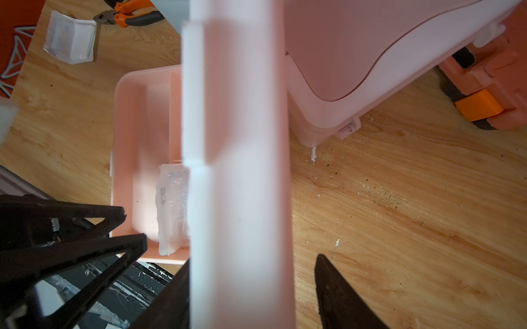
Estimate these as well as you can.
* **vertical error from the tool axis to the pink kit near column 370, row 42, wrist view:** Up: 0.103 meters
* **side shift to align with the pink kit near column 370, row 42:** Right: 0.097 meters
* **remaining stroke from the fingertips to the pink kit near column 370, row 42:** 0.127 meters
